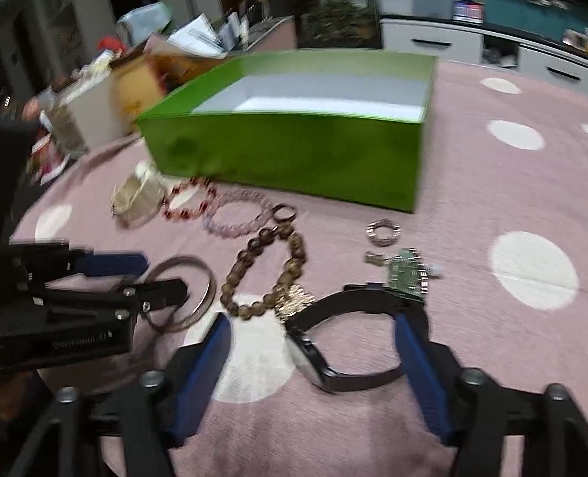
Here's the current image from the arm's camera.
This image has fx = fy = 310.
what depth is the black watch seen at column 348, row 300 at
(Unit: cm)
~16cm.
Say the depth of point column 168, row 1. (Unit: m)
~2.20m.
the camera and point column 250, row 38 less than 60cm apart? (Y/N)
Y.
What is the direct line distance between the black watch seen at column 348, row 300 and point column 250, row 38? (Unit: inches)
~20in.
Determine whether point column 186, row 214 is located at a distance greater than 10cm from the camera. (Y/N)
Y.
